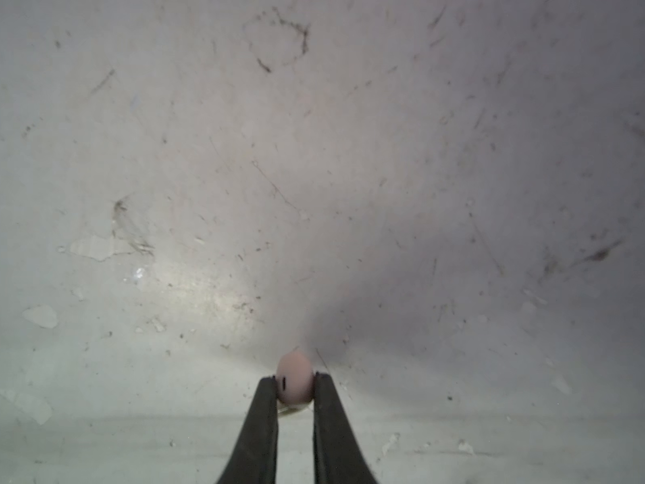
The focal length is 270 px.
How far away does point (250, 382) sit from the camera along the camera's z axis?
0.122m

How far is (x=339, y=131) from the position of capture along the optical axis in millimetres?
107

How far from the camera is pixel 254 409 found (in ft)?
0.248

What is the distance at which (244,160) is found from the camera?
107 millimetres

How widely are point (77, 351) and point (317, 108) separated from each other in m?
0.151

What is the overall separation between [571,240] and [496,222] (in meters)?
0.029

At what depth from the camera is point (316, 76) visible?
0.104m

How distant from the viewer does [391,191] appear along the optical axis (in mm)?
112

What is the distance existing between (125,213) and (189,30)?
7.4cm

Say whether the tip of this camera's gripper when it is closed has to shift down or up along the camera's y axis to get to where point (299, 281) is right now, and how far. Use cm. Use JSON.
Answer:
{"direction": "up", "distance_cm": 3.3}

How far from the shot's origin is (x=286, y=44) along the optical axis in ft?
0.333

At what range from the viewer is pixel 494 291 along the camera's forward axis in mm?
120

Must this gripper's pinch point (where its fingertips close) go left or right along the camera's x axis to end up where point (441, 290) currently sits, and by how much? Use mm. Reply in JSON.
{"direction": "right", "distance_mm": 59}

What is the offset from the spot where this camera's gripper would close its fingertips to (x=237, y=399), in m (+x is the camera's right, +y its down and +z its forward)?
(-0.030, 0.019, 0.028)

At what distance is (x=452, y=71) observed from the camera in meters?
0.106

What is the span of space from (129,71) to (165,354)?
11.5 centimetres

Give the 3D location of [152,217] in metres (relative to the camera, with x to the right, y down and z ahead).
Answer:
(-0.073, -0.010, 0.109)

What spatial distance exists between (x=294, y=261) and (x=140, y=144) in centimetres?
7.9

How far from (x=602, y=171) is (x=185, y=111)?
16.2 centimetres

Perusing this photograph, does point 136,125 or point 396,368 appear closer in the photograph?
point 136,125

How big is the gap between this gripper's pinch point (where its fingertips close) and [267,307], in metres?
0.034

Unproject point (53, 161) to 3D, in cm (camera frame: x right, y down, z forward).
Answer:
(-11.6, -3.2, 10.4)

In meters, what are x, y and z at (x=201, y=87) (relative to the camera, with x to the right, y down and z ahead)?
(-0.048, -0.058, 0.102)
